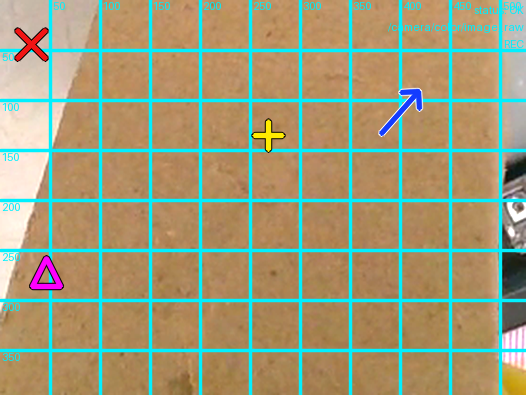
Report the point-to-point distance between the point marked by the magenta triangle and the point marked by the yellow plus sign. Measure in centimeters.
2.8

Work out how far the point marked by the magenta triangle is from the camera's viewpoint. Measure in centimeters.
7.6

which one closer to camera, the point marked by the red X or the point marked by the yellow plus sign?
point marked by the yellow plus sign

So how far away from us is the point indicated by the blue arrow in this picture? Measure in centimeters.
8.5

